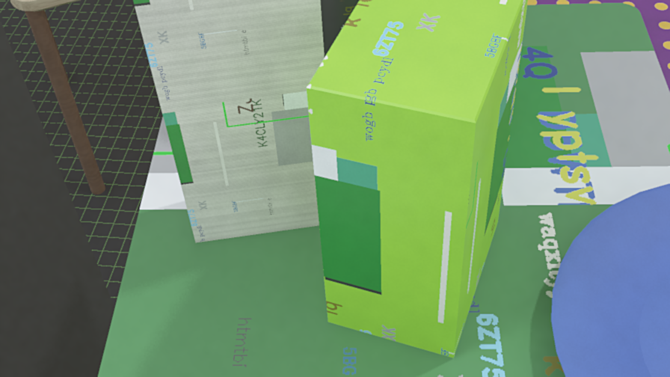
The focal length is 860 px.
Seen from the camera, the box near <413, 161> lies at a depth of 14 inches.
Measured from the camera, the point at <385, 180> is 14 inches away.
The range from the camera to the point at <144, 77> is 77 inches.
The range from the camera to the point at <511, 80> is 16 inches.
The estimated depth of the point at <492, 134> from the camera is 15 inches.
The point at <174, 57> is at a depth of 16 inches.
